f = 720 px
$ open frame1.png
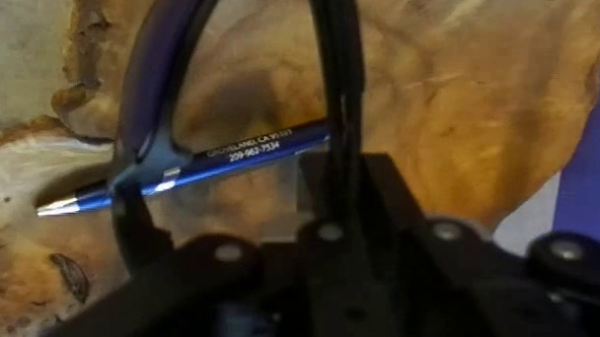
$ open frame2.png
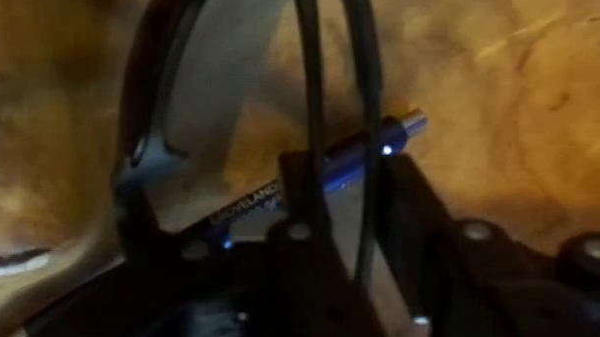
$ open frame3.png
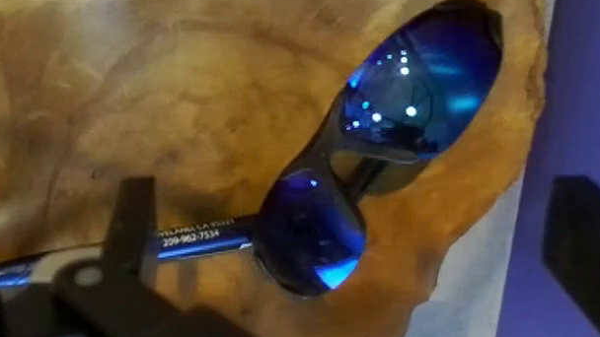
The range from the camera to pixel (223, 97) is 10.9 inches.
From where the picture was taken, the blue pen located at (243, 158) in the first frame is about 11.7 inches away.
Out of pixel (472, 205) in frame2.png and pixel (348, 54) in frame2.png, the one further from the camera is pixel (472, 205) in frame2.png.
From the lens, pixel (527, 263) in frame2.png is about 4.9 inches away.
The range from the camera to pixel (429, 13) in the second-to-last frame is 8.5 inches.
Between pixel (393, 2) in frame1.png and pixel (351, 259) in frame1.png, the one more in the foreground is pixel (351, 259) in frame1.png.
